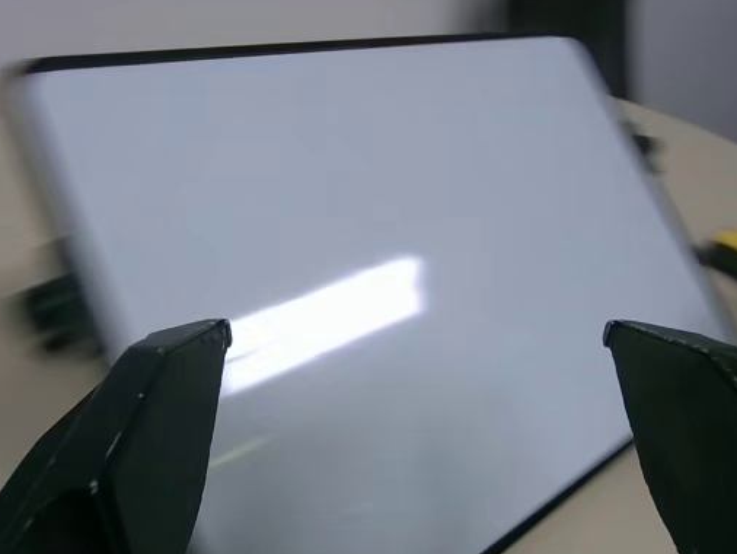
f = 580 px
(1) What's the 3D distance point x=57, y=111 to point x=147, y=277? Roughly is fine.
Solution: 6 centimeters
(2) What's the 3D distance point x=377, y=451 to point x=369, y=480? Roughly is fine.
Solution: 1 centimeter
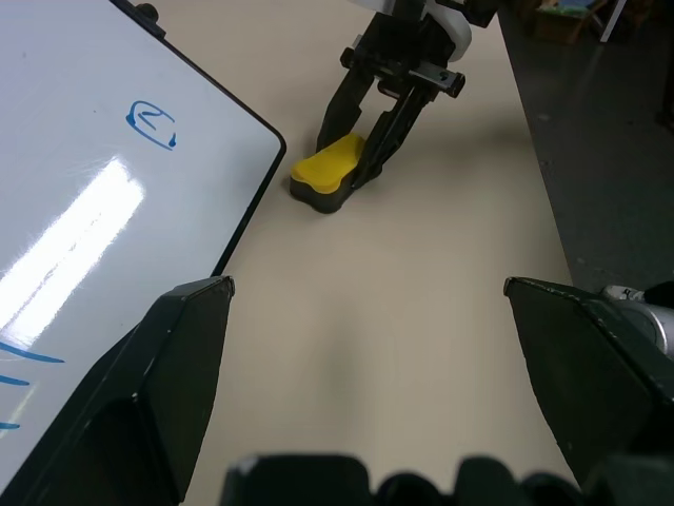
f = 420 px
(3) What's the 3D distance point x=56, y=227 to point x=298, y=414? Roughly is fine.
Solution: 13 centimeters
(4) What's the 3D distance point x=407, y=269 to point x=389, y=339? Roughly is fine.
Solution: 5 centimeters
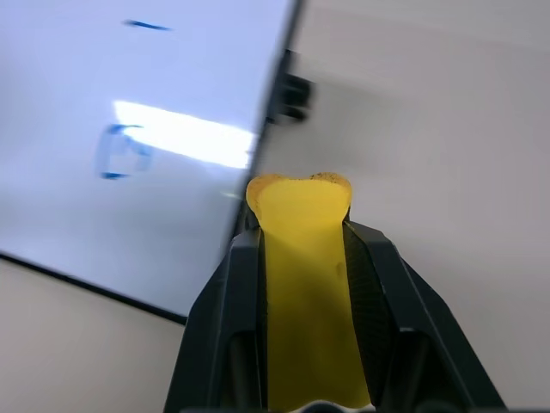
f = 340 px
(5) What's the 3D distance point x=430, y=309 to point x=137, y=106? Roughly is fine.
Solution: 17 centimeters
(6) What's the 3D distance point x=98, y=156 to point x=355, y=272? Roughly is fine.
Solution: 16 centimeters
